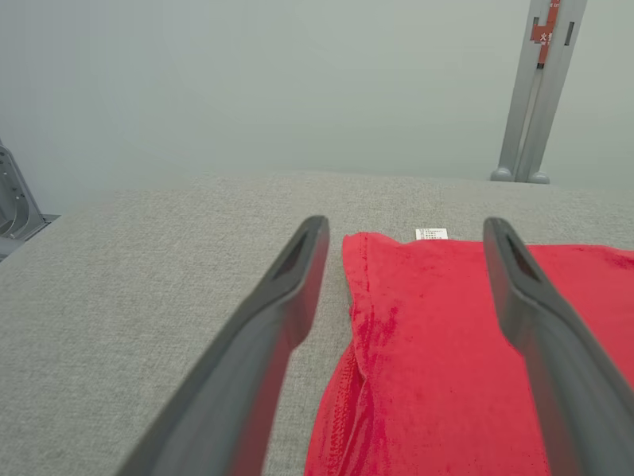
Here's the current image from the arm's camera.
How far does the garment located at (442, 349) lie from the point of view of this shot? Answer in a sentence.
The garment located at (442, 349) appears at a camera distance of 0.219m.
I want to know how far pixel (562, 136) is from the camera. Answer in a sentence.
In this image, the depth of pixel (562, 136) is roughly 0.600m.
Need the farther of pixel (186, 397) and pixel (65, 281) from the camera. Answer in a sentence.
Of pixel (186, 397) and pixel (65, 281), the camera is farther from pixel (65, 281).
